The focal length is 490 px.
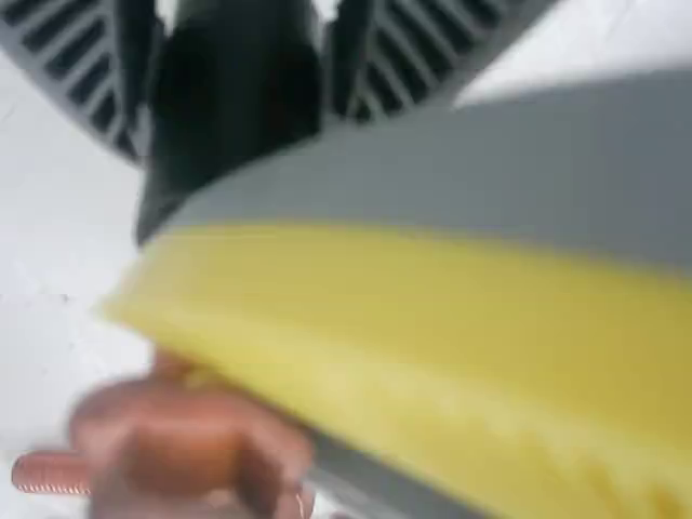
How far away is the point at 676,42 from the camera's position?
0.32 metres

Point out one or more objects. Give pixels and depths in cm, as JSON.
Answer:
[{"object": "black sleeve", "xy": [233, 120], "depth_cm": 10.8}]

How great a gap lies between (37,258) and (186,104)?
0.556 ft

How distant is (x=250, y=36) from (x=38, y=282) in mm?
179

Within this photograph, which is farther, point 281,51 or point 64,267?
point 64,267

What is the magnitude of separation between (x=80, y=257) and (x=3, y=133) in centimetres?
8.9

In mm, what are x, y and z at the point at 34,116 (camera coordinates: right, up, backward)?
(-174, 77, -263)

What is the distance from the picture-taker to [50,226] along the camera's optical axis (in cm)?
24.0

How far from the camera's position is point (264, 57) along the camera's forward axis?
4.48 inches

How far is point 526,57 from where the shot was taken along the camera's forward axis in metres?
0.30

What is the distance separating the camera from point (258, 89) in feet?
0.36

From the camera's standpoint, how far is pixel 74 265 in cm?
23.2

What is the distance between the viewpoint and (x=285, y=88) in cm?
11.4

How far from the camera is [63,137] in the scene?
0.857ft

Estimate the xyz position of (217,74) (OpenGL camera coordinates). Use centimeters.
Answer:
(-3.2, 4.2, -11.1)

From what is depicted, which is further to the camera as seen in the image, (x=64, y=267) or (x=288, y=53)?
(x=64, y=267)

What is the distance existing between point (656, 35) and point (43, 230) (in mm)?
379
